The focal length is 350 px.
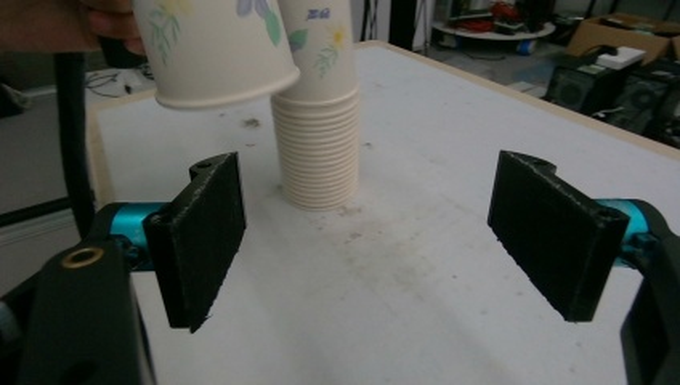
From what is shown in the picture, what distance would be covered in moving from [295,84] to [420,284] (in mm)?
169

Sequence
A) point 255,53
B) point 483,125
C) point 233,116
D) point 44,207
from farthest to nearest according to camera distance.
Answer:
point 44,207
point 233,116
point 483,125
point 255,53

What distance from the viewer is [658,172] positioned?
34.9 cm

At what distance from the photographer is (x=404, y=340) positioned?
217mm

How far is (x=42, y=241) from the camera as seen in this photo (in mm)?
1171

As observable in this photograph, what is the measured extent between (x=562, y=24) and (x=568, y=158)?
3.181m

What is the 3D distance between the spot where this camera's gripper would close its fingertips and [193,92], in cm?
9.2

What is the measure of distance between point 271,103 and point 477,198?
20.2 cm

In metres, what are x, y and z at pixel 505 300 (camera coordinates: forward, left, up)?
(0.238, -0.114, -0.075)

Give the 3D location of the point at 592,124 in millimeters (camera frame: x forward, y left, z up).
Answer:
(428, -313, 84)

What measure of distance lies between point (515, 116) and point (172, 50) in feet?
1.413

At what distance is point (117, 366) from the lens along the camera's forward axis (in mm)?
45

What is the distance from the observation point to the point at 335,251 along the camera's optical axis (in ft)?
0.907

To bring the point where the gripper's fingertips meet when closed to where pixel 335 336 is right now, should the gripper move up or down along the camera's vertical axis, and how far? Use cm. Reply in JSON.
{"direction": "down", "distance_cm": 8.5}

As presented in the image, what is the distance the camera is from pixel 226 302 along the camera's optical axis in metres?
0.242

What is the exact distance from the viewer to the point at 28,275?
105.6 cm

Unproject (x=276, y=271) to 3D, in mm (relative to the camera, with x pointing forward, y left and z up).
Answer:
(262, 47, -60)

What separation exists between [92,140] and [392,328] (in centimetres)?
42.0

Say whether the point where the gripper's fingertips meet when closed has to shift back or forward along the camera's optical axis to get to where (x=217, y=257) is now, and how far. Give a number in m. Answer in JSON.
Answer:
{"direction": "back", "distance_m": 0.022}

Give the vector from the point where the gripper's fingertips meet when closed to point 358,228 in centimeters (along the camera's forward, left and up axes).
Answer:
(18.4, -0.7, -2.5)

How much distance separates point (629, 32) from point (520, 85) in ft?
2.020

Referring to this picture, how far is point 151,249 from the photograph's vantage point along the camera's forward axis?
2.82 inches

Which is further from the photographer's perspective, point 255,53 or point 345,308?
point 345,308

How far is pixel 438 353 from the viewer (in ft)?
0.690

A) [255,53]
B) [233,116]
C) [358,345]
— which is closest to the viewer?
[255,53]

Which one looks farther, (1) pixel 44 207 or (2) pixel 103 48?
(1) pixel 44 207

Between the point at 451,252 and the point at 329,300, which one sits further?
the point at 451,252
